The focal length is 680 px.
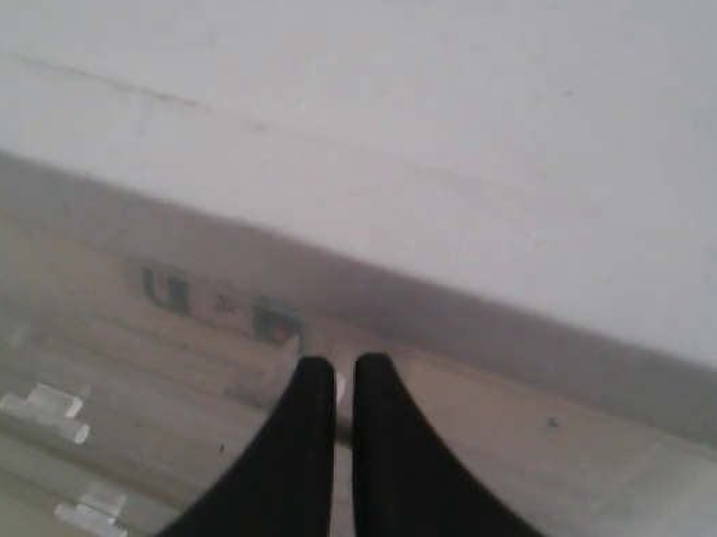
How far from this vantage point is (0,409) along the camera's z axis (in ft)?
1.025

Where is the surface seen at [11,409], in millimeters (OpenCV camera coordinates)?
(-157, 64, 312)

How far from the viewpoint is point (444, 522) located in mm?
71

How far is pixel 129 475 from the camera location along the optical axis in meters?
0.295

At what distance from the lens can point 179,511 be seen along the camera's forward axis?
0.290 metres

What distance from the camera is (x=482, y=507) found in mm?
74

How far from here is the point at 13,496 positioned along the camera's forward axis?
0.967 ft

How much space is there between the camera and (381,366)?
112 millimetres

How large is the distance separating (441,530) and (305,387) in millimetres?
38

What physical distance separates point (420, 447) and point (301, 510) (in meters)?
0.019

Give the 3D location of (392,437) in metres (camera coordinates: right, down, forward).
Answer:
(0.004, 0.022, 0.089)

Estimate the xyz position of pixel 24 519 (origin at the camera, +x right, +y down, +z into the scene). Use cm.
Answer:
(-13.9, 10.4, 29.0)

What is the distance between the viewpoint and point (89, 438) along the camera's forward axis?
0.303 meters

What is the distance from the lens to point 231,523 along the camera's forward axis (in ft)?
0.230
